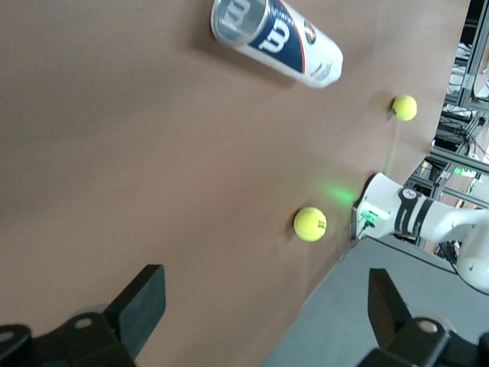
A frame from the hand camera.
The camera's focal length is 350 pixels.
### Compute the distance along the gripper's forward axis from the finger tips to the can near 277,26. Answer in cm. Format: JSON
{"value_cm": 22.8}

